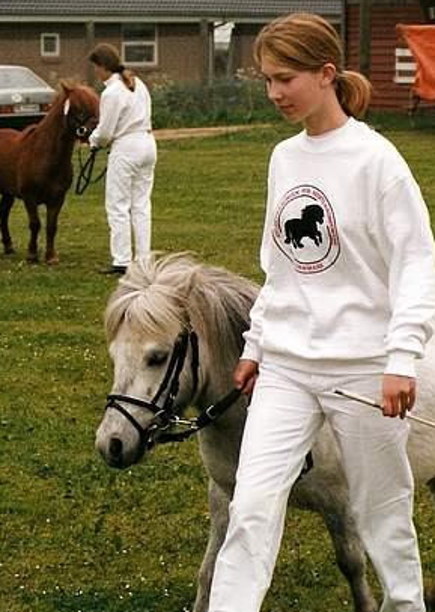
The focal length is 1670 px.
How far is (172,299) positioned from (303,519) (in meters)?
2.50

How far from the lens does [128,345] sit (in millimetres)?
5129

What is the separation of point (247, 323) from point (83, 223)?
47.6 feet

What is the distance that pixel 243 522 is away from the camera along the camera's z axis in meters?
4.78

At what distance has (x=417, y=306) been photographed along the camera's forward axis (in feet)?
15.4

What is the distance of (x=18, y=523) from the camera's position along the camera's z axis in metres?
7.49

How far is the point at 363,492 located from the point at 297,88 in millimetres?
1208

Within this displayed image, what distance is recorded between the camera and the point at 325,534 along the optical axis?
23.6 feet

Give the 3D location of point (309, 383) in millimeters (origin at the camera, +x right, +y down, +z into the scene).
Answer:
(269, 227, 4888)

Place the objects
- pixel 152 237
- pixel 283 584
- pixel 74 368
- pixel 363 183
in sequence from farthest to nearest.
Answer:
1. pixel 152 237
2. pixel 74 368
3. pixel 283 584
4. pixel 363 183

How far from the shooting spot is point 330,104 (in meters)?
4.89

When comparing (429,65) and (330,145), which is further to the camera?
(429,65)

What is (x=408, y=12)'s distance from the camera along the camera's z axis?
1669 inches

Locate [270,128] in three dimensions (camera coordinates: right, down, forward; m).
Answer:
(1.12, -3.76, 35.41)

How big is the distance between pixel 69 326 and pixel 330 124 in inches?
310

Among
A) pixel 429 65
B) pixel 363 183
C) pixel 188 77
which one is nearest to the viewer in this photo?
pixel 363 183

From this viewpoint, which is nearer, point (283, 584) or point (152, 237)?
point (283, 584)

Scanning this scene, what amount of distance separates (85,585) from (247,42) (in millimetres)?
49902

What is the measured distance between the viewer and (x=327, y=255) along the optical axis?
4847mm

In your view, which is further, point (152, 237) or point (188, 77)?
point (188, 77)

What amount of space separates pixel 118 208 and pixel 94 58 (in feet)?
4.51

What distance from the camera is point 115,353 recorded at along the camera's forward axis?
5.16 m

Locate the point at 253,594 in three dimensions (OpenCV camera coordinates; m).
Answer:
(0.10, 0.82, 4.78)
